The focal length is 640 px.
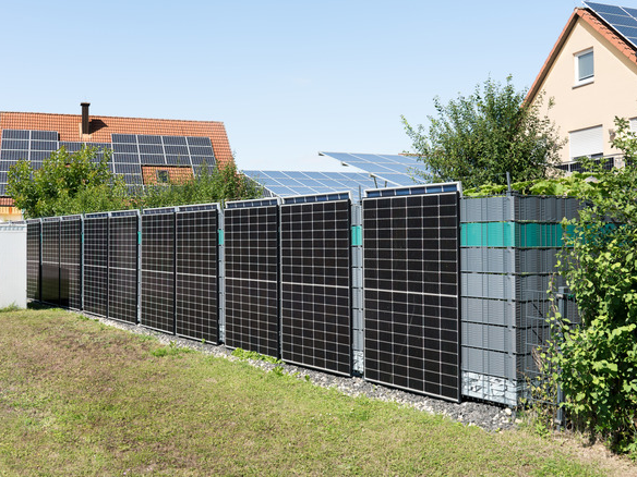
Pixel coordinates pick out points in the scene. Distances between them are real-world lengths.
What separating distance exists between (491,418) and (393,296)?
6.23 ft

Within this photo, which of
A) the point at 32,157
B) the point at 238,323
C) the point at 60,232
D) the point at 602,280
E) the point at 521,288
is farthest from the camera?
the point at 32,157

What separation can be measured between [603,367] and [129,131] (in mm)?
45280

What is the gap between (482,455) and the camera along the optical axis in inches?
226

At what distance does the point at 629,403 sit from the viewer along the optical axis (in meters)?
5.68

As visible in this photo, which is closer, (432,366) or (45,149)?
(432,366)

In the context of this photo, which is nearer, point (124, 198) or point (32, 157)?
point (124, 198)

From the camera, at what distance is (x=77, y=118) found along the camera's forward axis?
4591 centimetres

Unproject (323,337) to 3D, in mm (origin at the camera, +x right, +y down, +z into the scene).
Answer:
(69, 1402, 9039)

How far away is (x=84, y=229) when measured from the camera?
16536 mm

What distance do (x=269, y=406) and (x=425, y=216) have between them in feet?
9.57

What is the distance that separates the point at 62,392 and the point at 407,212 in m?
5.14

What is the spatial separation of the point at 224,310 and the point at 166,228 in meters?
2.57

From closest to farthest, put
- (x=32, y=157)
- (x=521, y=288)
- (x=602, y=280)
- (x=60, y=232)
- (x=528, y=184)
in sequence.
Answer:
(x=602, y=280)
(x=521, y=288)
(x=528, y=184)
(x=60, y=232)
(x=32, y=157)

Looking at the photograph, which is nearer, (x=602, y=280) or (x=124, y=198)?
(x=602, y=280)

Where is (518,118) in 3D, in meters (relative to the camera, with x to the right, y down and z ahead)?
(5.66, -3.41, 18.03)

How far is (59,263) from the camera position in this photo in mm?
18284

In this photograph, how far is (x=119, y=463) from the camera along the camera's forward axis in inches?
233

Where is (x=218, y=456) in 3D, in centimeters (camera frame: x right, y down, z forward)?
(-94, 206, 599)

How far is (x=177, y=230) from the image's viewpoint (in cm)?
1252

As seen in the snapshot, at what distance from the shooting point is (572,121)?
20937 mm

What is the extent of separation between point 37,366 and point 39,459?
4.45m

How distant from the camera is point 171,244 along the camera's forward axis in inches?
500
